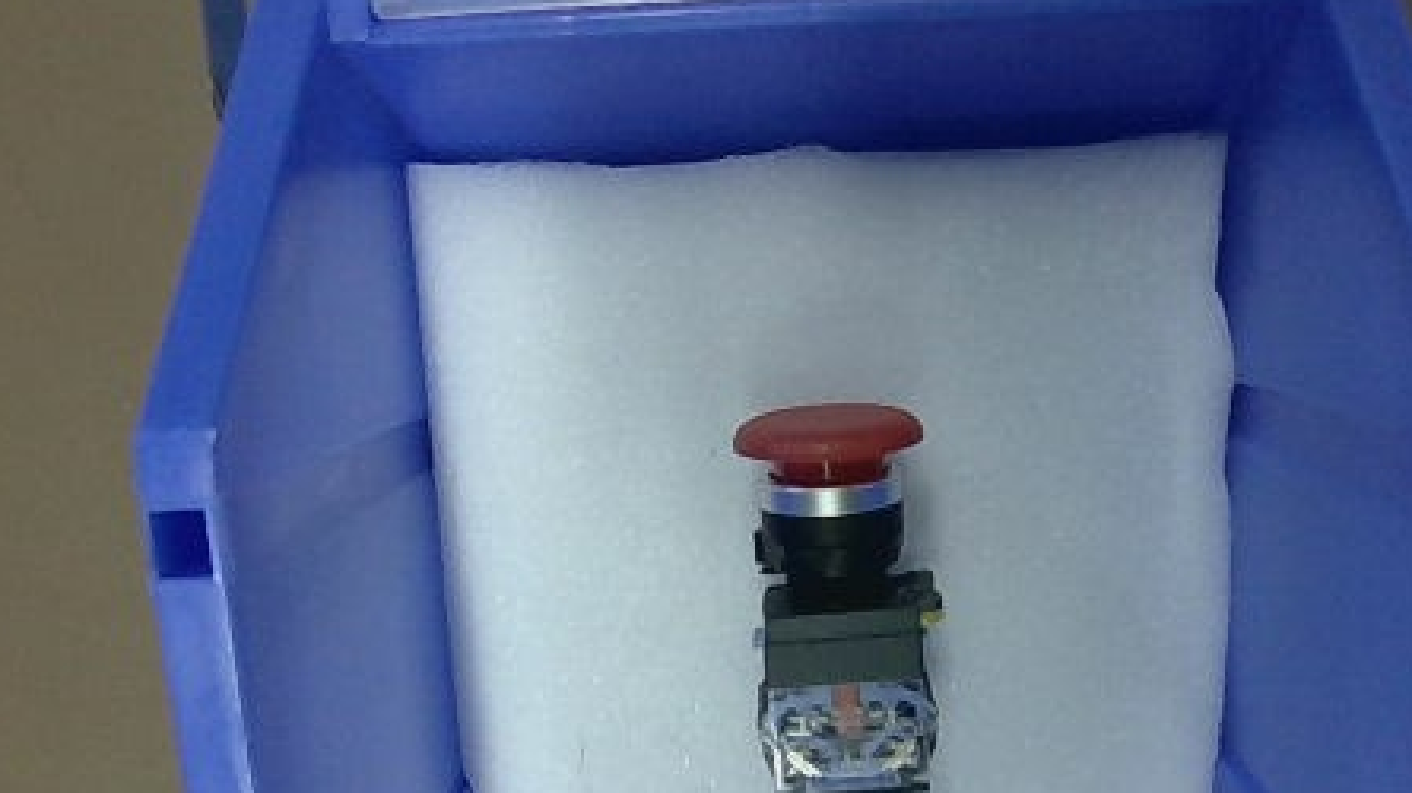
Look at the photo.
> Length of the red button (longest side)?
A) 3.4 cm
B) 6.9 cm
A) 3.4 cm
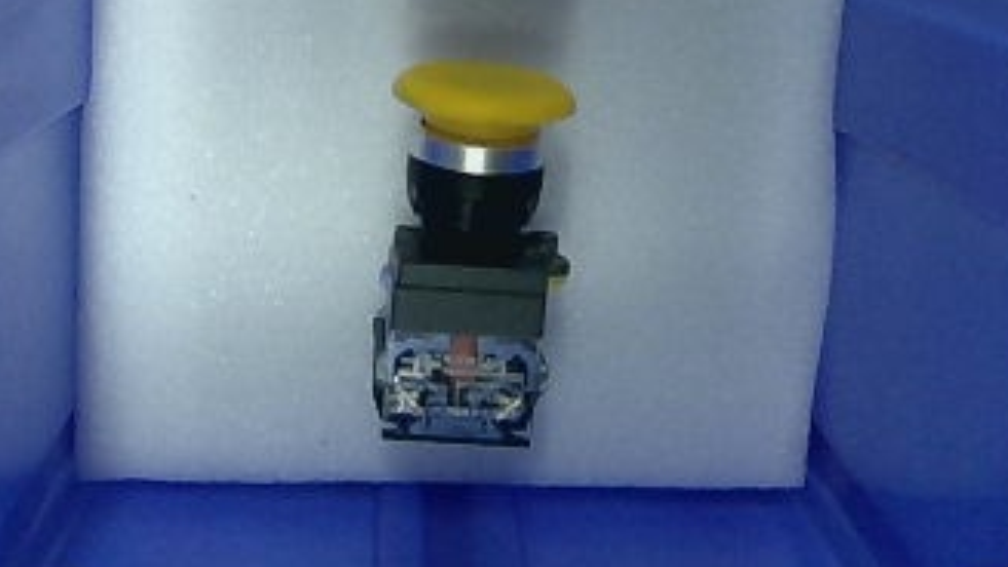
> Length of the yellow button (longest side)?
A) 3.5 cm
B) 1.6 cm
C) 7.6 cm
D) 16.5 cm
A) 3.5 cm
